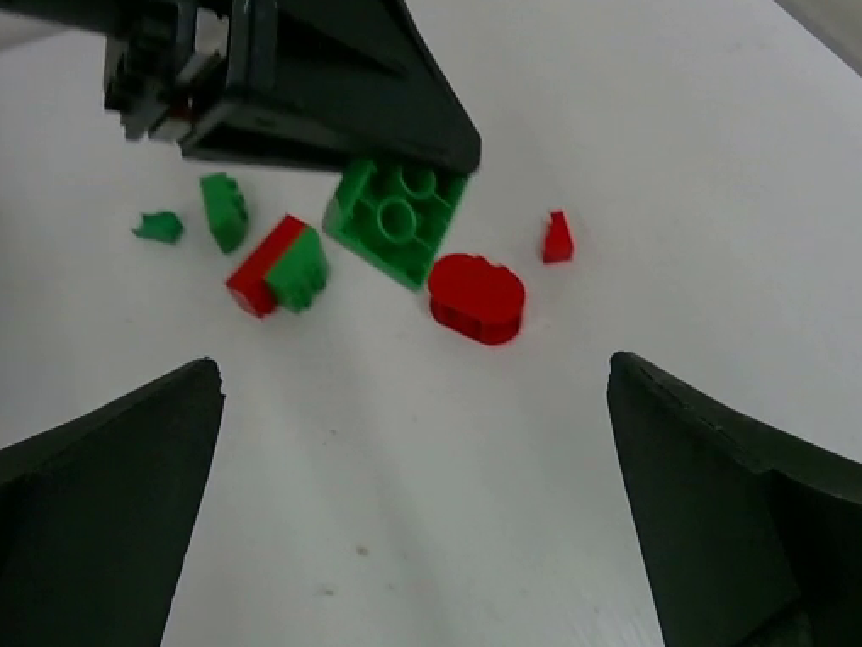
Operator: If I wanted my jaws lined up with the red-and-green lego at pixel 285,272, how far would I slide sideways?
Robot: Best guess: 0.089 metres to the left.
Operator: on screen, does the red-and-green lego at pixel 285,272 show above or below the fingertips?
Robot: In the shot, the red-and-green lego at pixel 285,272 is above the fingertips.
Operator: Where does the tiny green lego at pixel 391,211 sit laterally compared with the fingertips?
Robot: Maybe 0.008 metres to the left.
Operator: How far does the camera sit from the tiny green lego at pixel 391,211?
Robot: Approximately 0.193 metres.
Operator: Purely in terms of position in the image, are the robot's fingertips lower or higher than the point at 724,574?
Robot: The robot's fingertips are higher in the image.
